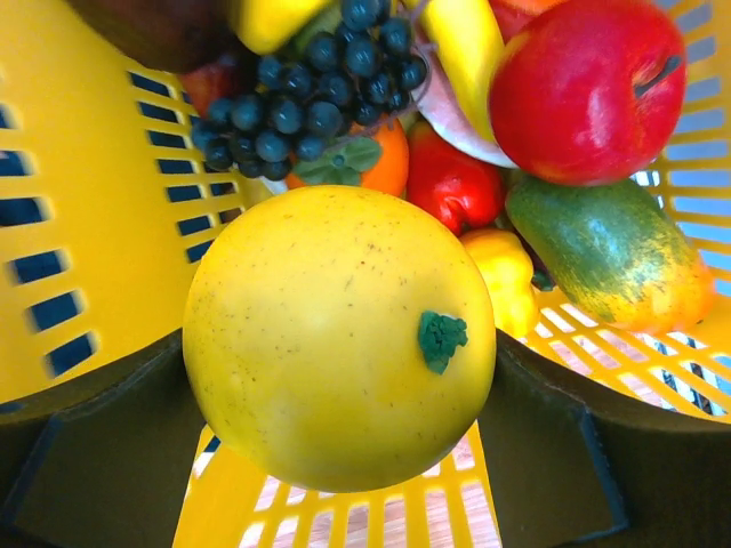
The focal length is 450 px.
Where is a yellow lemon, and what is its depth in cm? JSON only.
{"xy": [339, 330], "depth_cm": 9.1}
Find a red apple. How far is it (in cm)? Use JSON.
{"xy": [587, 85], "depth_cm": 17.1}
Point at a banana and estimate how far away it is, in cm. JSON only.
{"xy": [463, 47], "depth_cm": 22.1}
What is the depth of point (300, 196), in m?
0.107
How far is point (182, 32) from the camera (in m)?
0.189
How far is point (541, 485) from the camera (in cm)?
8.6
